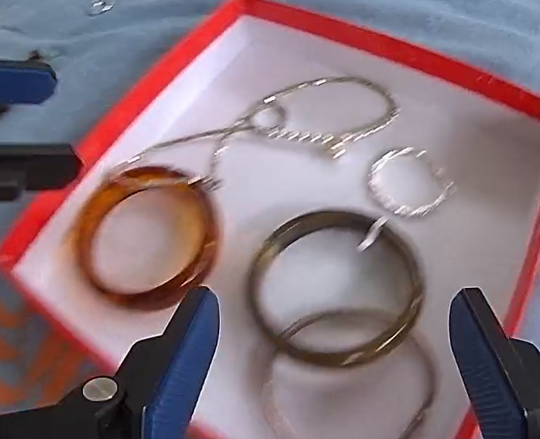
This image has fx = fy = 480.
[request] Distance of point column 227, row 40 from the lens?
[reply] Depth: 0.276 meters.
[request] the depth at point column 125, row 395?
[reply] That's 0.080 meters.
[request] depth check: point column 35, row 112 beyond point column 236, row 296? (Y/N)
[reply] Y
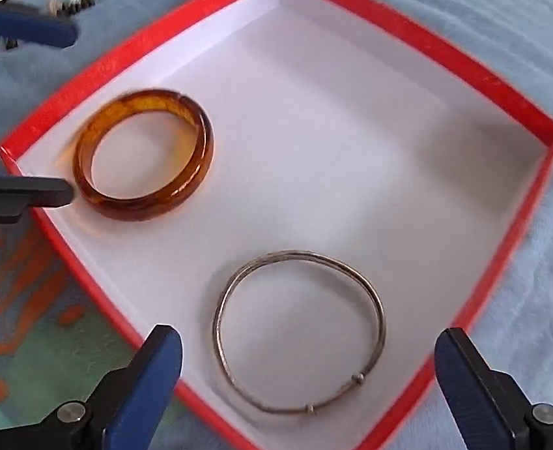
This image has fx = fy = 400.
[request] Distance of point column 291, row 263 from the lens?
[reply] Depth: 0.173 meters.
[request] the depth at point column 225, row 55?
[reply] That's 0.230 meters.
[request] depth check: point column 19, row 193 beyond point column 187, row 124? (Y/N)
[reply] N
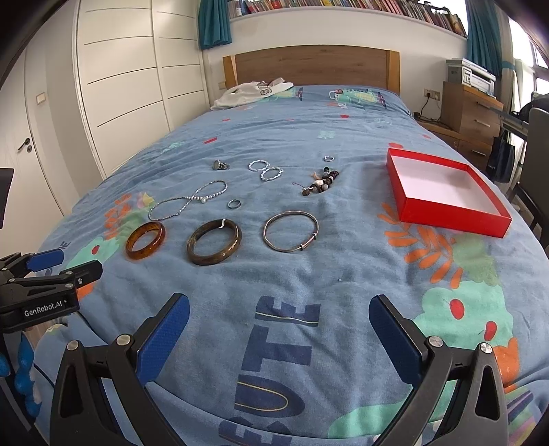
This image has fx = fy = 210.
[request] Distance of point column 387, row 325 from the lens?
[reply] Depth: 0.081 meters.
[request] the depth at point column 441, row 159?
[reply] That's 0.330 meters.
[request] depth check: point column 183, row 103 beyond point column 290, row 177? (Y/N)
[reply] Y
